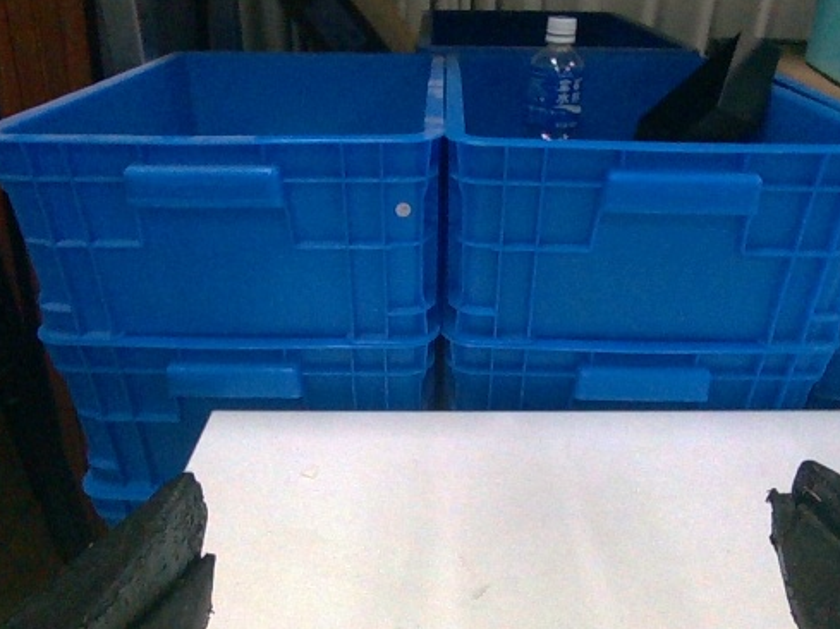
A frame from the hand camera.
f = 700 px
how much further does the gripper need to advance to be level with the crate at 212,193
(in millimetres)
371
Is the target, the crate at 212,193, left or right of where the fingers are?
left
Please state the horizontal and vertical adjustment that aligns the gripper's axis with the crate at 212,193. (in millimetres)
left: 155, down: 78
